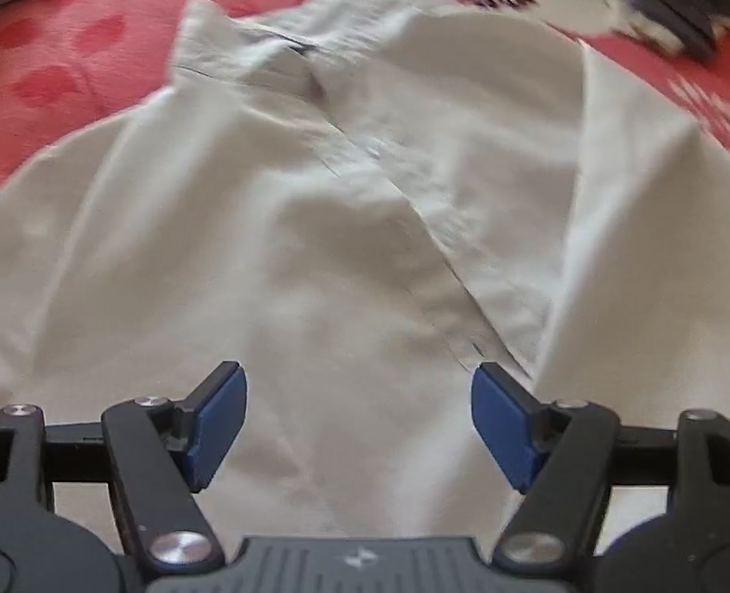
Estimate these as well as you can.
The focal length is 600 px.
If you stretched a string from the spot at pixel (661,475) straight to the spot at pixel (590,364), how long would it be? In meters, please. 0.176 meters.
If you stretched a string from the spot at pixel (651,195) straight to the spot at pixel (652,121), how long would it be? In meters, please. 0.058 meters.
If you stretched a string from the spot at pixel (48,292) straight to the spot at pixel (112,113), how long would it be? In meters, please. 0.141 meters.
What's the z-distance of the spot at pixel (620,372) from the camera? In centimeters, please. 25.4 centimeters.
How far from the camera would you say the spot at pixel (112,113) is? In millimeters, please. 334 millimeters.
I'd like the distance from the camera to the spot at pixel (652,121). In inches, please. 12.7 inches.
